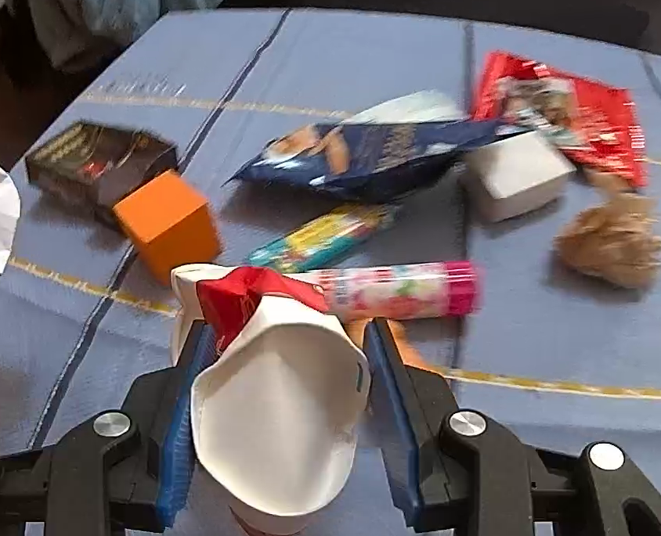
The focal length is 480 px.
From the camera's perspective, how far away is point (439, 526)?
0.069 m

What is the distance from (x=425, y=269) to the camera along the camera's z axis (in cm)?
19.5

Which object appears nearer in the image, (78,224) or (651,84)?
(78,224)

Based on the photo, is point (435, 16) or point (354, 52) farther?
point (435, 16)

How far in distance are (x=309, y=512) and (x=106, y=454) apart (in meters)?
0.042

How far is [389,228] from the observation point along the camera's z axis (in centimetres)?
23.8

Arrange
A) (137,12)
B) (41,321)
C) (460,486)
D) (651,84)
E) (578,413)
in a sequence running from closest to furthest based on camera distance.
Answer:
(460,486) → (578,413) → (41,321) → (651,84) → (137,12)

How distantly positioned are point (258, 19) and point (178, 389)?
0.398 m

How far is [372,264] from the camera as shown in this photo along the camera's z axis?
0.226m

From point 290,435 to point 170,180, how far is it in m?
0.163

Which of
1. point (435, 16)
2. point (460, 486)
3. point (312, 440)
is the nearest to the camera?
point (460, 486)

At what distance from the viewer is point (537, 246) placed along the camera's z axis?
224 mm

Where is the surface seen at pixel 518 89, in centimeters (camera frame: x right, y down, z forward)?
(12.1, -10.8, 27.1)

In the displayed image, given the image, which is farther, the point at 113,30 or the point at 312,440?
the point at 113,30

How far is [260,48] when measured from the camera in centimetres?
35.8

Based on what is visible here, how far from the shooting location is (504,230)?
9.11 inches

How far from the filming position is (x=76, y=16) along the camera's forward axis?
473 millimetres

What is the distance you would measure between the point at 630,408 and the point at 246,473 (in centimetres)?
16.8

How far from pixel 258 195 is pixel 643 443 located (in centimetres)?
22.9

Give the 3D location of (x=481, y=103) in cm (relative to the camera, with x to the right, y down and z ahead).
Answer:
(9.3, -9.6, 26.7)

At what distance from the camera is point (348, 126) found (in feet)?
0.858

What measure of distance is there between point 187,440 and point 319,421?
0.028m

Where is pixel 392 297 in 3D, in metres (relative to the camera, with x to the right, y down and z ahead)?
(0.025, 0.012, 0.191)
